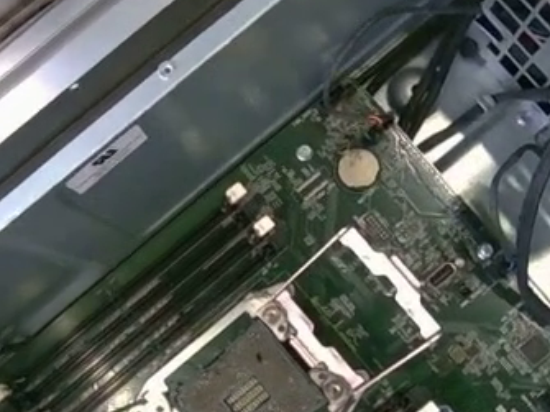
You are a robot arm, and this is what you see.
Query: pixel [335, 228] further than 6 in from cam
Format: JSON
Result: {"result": true}
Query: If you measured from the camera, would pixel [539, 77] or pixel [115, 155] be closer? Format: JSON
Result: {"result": "pixel [115, 155]"}
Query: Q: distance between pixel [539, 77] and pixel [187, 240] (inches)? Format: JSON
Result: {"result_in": 7.3}
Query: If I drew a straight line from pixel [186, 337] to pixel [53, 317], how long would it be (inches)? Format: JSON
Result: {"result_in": 2.6}
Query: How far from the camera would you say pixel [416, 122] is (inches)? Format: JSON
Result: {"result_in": 13.4}
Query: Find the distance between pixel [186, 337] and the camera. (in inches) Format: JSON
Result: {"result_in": 12.3}
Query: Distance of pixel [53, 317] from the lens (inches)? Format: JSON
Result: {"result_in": 12.4}
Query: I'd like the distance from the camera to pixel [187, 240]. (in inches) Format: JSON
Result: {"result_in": 12.6}
